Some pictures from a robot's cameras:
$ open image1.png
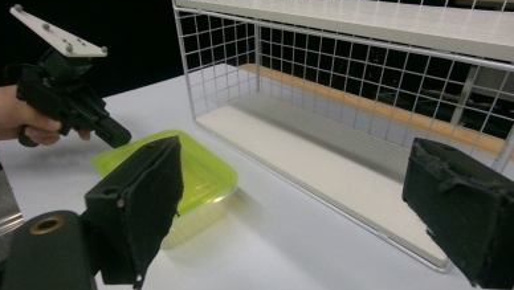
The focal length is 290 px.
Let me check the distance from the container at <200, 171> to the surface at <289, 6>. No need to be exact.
9 inches
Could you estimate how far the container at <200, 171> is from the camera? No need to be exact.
13 inches
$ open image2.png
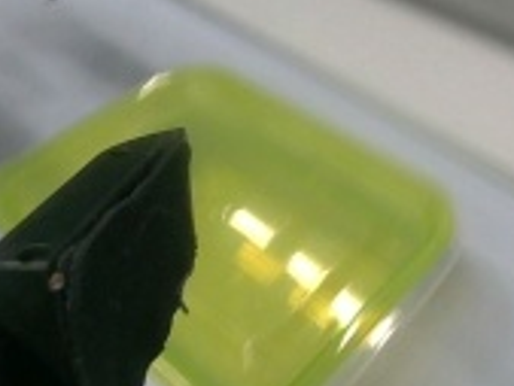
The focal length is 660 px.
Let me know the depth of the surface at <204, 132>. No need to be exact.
12 inches
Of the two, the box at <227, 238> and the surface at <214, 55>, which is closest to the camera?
the box at <227, 238>
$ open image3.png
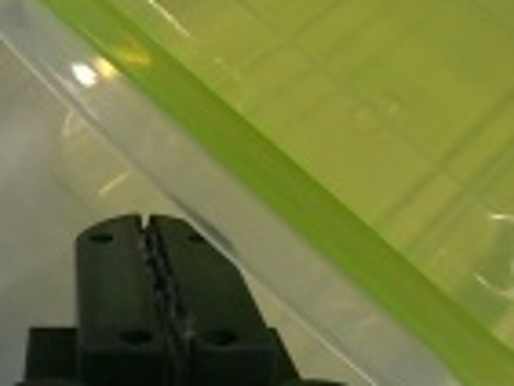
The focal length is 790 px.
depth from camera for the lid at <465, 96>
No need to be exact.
7 inches
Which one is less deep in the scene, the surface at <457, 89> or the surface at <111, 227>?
the surface at <111, 227>
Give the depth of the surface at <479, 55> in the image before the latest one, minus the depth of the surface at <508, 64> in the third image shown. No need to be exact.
6 inches
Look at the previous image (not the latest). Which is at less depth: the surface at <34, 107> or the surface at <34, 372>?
the surface at <34, 372>
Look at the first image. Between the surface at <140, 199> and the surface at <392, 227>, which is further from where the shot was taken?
the surface at <392, 227>
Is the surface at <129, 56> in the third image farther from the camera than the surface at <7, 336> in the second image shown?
yes
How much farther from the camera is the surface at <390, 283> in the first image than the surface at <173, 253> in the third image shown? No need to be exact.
6 inches
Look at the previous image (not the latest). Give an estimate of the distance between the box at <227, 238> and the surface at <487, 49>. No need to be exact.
7 inches
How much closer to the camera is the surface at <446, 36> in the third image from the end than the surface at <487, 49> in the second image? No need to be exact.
5 inches
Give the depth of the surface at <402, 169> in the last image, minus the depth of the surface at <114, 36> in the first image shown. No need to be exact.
-26 inches
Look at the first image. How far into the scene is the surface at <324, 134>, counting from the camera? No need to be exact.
17 inches
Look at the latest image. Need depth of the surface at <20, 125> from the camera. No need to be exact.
5 inches
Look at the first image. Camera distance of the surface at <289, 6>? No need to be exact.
13 inches
